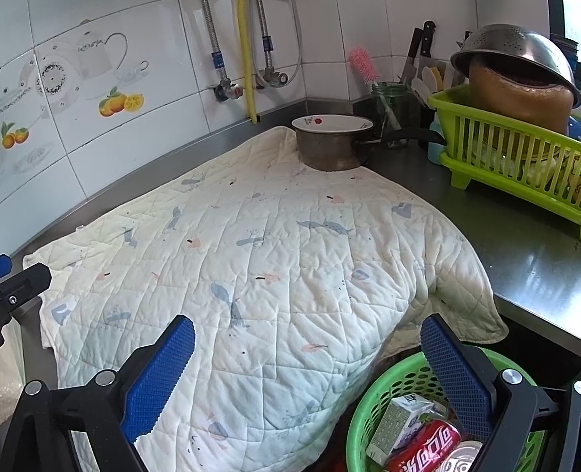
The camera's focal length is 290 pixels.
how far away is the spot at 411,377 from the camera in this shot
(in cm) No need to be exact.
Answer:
34 cm
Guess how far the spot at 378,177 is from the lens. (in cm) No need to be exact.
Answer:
58 cm
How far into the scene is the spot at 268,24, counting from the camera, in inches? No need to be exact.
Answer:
24 in
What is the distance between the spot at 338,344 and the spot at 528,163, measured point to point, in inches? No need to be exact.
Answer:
17 in
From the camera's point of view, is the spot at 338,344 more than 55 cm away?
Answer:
Nope
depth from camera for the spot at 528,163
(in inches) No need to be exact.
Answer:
14 in
